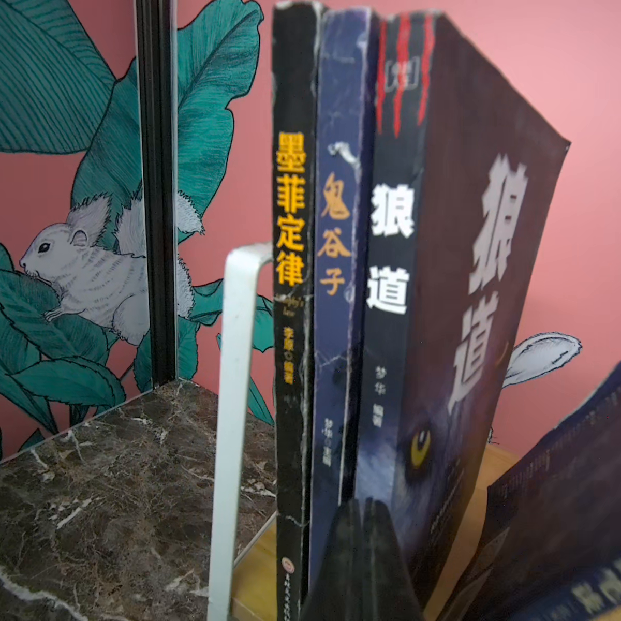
**Cropping away the lower part of the picture bit by bit, which of the black book at pixel (x=291, y=443) or the dark book at pixel (x=470, y=153) is the last to remain?
[A] the dark book [B] the black book**
[A] the dark book

**Interpolating halfway from the dark book at pixel (x=470, y=153) toward the navy book at pixel (x=349, y=40), is the new point to the left or right of where you started?
[A] left [B] right**
[A] left

**If the dark book at pixel (x=470, y=153) were turned to face the black book at pixel (x=291, y=443), would it be facing to the left or right in the photo?
[A] left [B] right**
[A] left

**To focus on the navy book at pixel (x=349, y=40) instead of the black book at pixel (x=291, y=443), should a photographer set the lens farther or nearer?
[A] nearer [B] farther**
[A] nearer

**Moving at the same steady speed straight from the camera, which could the gripper reach first, the navy book at pixel (x=349, y=40) or the black book at pixel (x=291, y=443)?
[A] the navy book [B] the black book**
[A] the navy book

